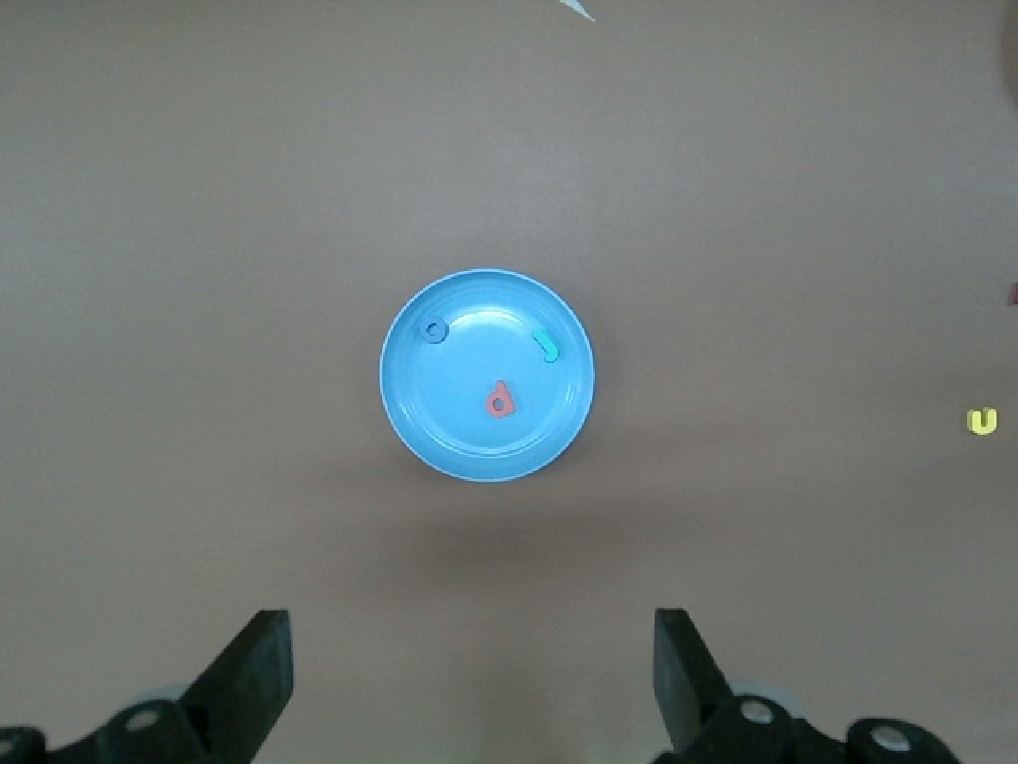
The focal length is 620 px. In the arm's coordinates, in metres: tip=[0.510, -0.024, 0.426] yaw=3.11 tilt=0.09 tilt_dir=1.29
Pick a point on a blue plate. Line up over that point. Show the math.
Blue plate: pixel (485, 370)
Spot straight below the gripper: (513, 375)
Gap right in the picture ≈ -0.026 m
Gap up in the picture ≈ 0.005 m
Picture right, in the arm's axes = (cos(yaw), sin(yaw)) = (cos(3.11), sin(3.11)) = (-1.000, 0.032)
Picture up, in the arm's axes = (-sin(yaw), cos(yaw)) = (-0.032, -1.000)
Move = gap right · picture right + gap up · picture up = -0.026 · (-1.000, 0.032) + 0.005 · (-0.032, -1.000) = (0.026, -0.006) m
Goal = tip + move = (0.510, -0.024) + (0.026, -0.006) = (0.536, -0.030) m
Length of the move = √(0.026² + (-0.006)²) = 0.027 m
Already lined up (within 0.02 m)? 0.027 ≥ 0.02, so no
